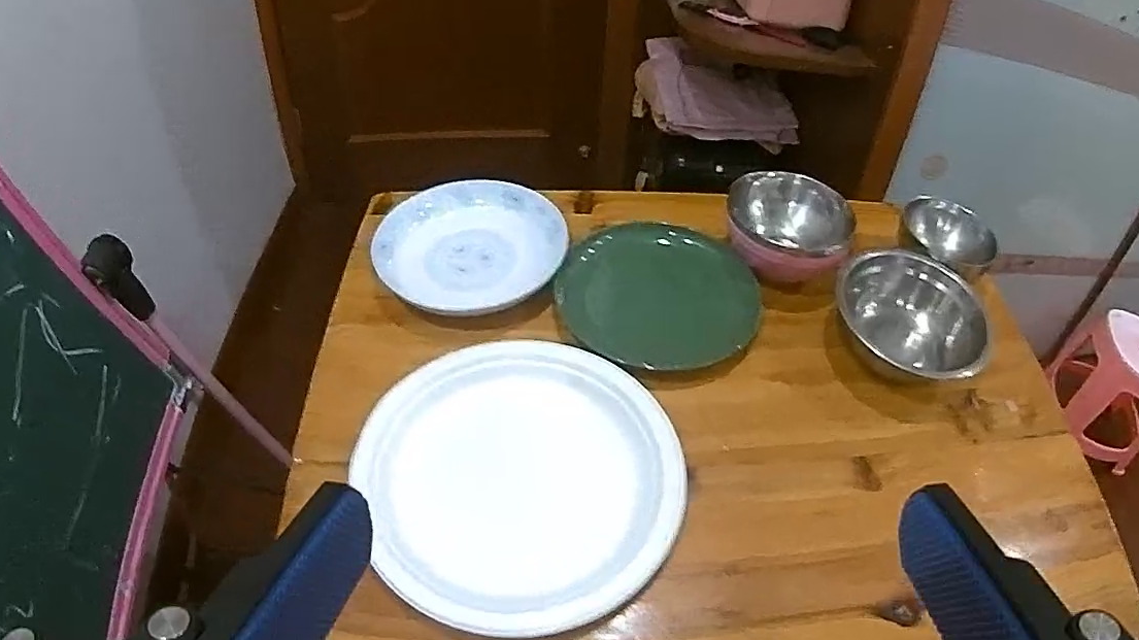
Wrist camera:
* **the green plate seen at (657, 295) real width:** 17.9 cm.
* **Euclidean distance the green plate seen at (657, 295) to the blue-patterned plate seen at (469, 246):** 18.3 cm.
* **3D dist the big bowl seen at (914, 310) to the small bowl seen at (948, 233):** 12.1 cm.
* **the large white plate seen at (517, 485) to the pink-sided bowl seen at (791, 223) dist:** 35.4 cm.
